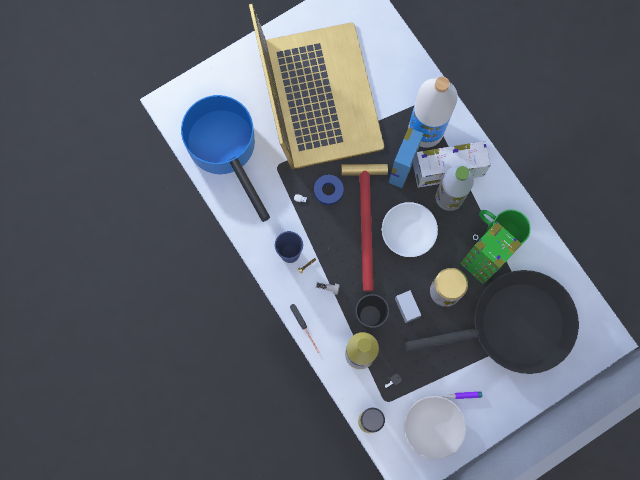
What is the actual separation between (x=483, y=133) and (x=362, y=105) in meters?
0.304

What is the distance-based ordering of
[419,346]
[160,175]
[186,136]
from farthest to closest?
[160,175] > [186,136] > [419,346]

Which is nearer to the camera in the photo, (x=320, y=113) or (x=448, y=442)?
(x=448, y=442)

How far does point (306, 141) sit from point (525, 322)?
67.6cm

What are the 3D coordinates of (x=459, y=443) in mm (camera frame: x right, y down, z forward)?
(314, 459, 2154)

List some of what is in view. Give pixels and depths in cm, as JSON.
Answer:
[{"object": "bowl", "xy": [409, 229], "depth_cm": 228.1}, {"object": "hammer", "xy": [366, 214], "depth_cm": 226.6}]

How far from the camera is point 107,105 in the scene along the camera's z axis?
3.049 metres

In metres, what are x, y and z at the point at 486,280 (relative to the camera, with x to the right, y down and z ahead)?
(0.385, 0.094, 2.208)

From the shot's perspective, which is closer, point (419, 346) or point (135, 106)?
point (419, 346)

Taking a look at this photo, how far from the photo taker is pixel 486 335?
7.311 feet

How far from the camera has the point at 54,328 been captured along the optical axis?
289.8cm

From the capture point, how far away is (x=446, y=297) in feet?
7.023

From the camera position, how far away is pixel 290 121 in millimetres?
2329

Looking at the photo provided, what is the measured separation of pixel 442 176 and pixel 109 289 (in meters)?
1.192

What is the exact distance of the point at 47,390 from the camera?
2.859 m

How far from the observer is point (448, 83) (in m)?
2.034

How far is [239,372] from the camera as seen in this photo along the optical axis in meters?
2.872

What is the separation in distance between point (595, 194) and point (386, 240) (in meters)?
1.034
